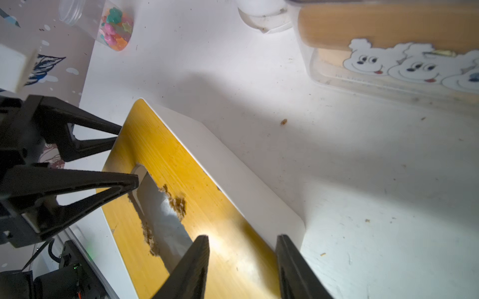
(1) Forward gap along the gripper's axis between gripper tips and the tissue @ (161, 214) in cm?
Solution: 4.5
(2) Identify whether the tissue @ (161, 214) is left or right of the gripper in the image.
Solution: left
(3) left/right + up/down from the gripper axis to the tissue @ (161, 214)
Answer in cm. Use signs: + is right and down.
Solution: -7.1, 2.8
